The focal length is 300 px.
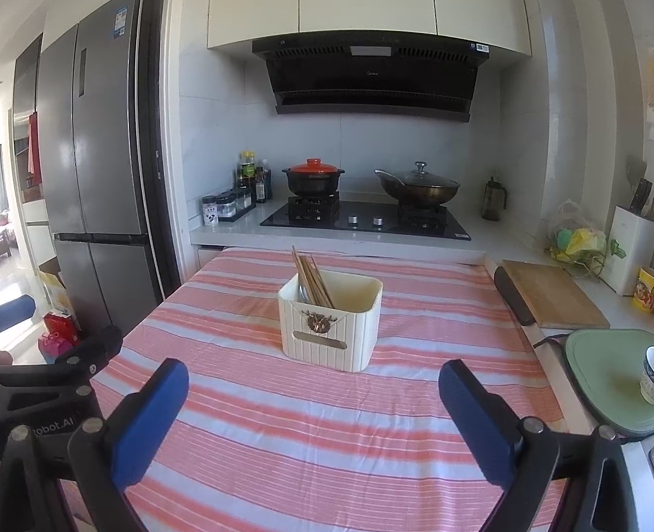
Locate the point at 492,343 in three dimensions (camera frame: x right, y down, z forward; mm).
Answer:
(348, 160, 555)

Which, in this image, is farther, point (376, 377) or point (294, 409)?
point (376, 377)

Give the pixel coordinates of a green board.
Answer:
(614, 383)

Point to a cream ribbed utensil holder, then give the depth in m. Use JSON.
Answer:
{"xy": [330, 326], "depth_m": 0.473}

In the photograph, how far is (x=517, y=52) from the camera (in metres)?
0.745

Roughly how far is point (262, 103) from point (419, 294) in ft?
3.948

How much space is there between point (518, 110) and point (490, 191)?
1.323ft

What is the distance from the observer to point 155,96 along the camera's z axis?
0.766 meters

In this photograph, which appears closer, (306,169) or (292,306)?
(292,306)

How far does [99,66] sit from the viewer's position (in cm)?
74.5

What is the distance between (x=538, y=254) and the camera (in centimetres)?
86.4

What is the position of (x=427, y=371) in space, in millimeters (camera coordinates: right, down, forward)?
(179, 185, 495)

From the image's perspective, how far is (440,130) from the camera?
1263 mm

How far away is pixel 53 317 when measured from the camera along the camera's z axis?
1.290 m

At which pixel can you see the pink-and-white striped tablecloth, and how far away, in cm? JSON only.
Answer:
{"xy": [318, 447], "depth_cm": 36.2}

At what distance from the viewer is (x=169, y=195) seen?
0.912m

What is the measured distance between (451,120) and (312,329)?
1.247m

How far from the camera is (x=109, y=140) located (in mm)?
870

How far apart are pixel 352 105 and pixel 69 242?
153.6cm

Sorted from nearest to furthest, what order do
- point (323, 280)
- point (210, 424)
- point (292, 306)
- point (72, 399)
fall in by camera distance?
point (72, 399), point (210, 424), point (292, 306), point (323, 280)

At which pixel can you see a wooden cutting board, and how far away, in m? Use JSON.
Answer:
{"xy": [550, 296], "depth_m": 0.572}
